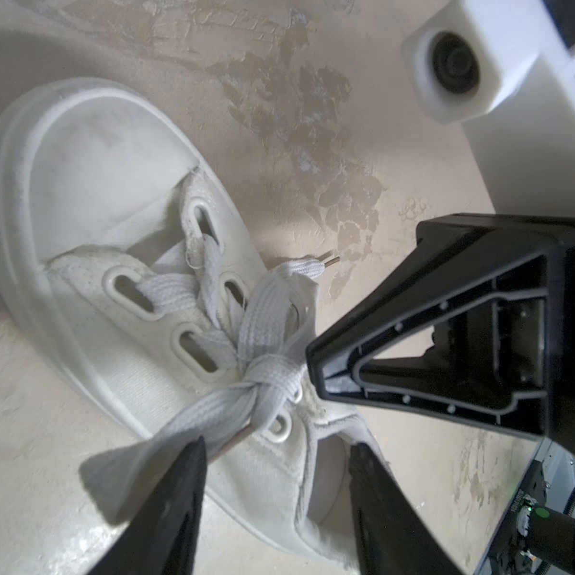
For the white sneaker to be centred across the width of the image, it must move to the right.
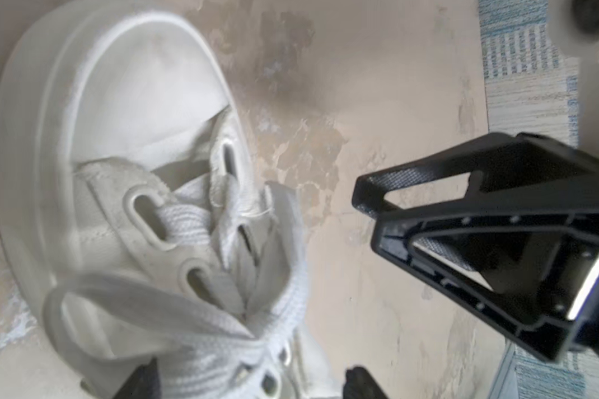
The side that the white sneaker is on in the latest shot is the left.
